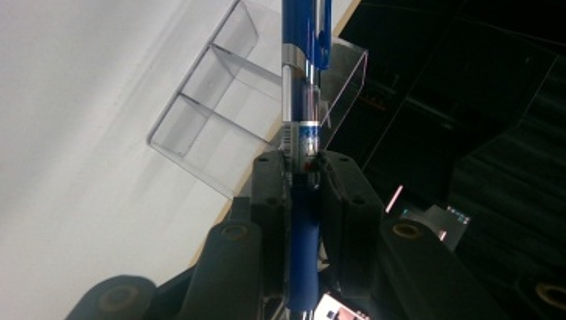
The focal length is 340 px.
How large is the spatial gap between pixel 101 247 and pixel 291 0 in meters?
0.24

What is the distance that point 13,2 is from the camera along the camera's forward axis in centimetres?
12.2

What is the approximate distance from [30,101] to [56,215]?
0.08 meters

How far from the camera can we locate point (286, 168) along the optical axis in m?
0.10

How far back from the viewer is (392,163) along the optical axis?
218.7 cm

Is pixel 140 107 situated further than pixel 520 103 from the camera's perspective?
No

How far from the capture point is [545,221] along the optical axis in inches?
100.94

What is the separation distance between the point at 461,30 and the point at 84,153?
2255mm

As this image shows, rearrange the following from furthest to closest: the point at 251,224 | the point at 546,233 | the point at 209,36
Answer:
the point at 546,233
the point at 209,36
the point at 251,224

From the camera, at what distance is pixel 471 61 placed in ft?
6.40

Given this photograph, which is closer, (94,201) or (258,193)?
(258,193)

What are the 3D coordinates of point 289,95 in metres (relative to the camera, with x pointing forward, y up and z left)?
(0.096, 0.018, -0.002)

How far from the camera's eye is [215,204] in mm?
402

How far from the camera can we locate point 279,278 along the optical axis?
80 mm

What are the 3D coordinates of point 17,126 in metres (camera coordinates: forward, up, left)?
(0.147, 0.015, 0.120)

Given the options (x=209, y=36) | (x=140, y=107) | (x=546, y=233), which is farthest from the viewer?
(x=546, y=233)

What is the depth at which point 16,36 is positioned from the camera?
0.419 feet

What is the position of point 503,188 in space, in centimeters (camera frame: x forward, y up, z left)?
(261.5, -21.8, -166.7)

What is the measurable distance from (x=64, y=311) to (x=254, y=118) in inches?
8.12

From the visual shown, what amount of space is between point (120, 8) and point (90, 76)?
1.46 inches

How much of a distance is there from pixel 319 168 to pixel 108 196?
18.1cm

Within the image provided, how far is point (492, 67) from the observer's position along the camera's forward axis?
192.4cm

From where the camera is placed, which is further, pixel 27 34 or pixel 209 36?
pixel 209 36
